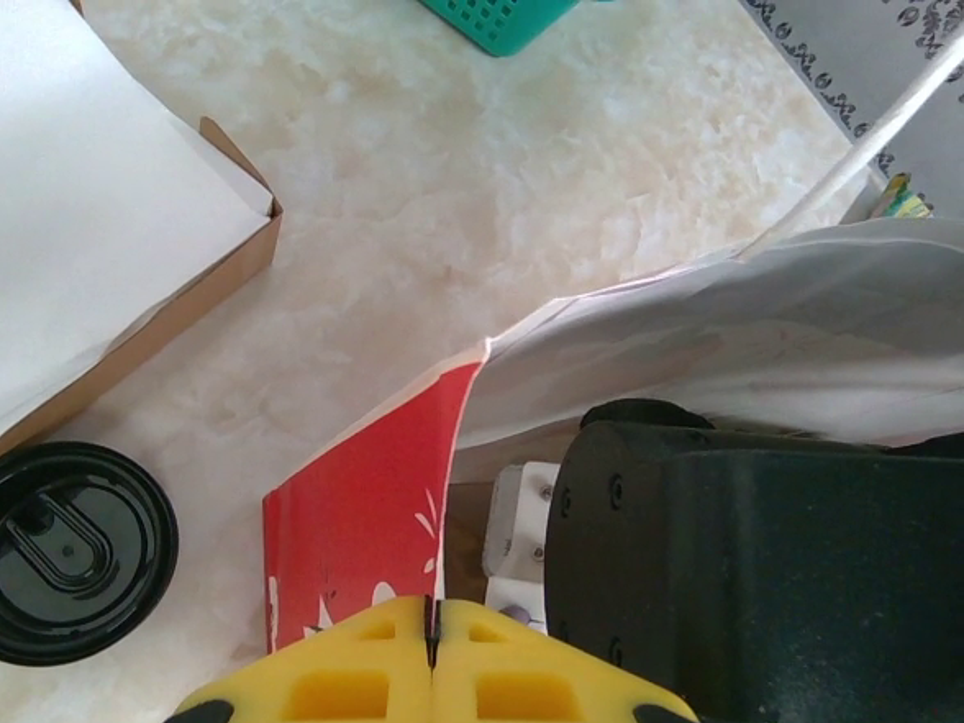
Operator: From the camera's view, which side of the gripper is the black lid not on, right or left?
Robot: right
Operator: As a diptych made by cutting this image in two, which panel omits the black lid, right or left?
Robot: right
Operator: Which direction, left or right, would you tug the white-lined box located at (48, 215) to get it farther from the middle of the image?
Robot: left
